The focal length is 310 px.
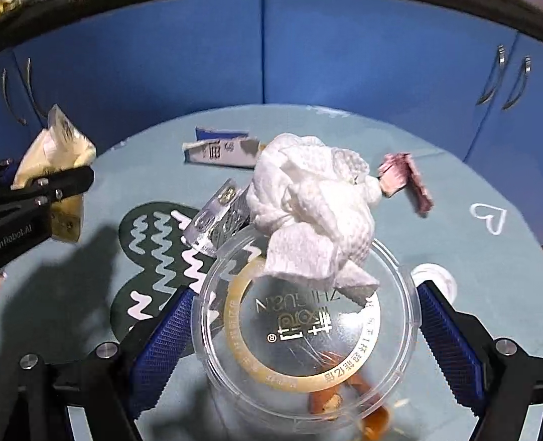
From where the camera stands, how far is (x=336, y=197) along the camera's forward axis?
0.305ft

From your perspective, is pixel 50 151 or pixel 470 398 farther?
pixel 50 151

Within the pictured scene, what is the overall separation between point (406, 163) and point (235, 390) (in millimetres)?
259

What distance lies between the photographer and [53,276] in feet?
0.76

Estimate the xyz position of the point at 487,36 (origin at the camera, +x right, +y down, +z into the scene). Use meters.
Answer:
(0.298, -0.258, 0.297)

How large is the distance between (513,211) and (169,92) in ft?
1.49

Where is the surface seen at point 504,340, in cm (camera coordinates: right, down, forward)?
(6.4, 3.6, 6.4)

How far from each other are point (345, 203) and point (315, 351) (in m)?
0.05

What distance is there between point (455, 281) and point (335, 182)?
0.633ft

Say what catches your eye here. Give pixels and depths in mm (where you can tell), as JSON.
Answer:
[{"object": "clear plastic tub", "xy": [306, 313]}, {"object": "wadded paper towel", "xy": [316, 207], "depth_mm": 92}]

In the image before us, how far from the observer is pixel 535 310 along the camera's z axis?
193 millimetres

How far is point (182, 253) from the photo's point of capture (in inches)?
9.72

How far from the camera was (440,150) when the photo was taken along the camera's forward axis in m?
0.33

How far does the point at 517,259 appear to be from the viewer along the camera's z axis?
229 mm

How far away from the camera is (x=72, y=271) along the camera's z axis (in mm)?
235

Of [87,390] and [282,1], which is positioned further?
[282,1]

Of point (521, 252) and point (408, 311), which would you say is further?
point (521, 252)

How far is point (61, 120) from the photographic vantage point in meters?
0.16
